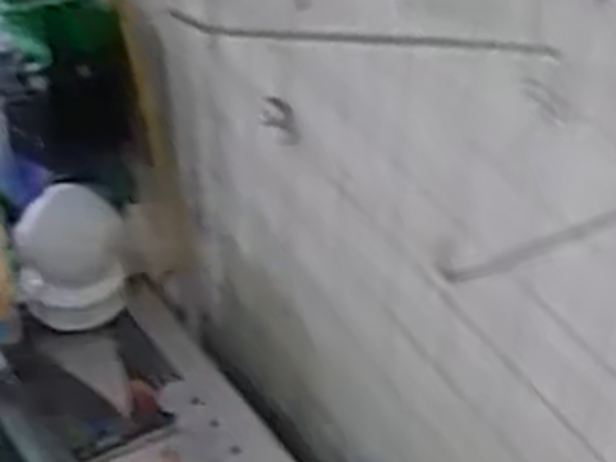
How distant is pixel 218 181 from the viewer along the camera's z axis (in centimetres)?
97.3

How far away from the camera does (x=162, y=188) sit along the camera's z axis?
1.05m

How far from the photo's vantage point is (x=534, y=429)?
0.69m

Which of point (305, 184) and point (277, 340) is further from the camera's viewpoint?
point (277, 340)

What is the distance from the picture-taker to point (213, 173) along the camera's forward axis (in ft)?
3.20

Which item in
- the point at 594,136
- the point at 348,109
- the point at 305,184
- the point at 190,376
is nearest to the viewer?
the point at 594,136

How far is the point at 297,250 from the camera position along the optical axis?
917mm

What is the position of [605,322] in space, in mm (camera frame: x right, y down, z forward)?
(140, 43, 621)

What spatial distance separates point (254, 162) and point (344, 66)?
0.22 m

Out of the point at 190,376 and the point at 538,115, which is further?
the point at 190,376

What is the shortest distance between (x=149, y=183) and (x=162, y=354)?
147 mm

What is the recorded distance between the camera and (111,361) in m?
0.99

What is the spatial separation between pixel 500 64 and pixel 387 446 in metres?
0.38

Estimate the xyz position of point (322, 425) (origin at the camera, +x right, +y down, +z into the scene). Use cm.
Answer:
(1.0, 14.3, 97.5)

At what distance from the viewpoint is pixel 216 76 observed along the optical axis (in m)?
0.88

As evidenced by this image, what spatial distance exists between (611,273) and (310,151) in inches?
9.87

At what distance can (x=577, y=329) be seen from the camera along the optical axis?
0.63 meters

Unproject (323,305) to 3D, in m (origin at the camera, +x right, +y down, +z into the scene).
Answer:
(0.011, 0.051, 0.908)

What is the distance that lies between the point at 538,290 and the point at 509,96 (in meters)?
0.10

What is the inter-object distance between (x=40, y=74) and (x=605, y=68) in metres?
0.51

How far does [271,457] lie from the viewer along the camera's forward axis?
2.990 ft

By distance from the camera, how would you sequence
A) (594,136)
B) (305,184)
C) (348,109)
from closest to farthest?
(594,136), (348,109), (305,184)

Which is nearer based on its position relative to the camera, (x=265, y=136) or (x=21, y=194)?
(x=265, y=136)
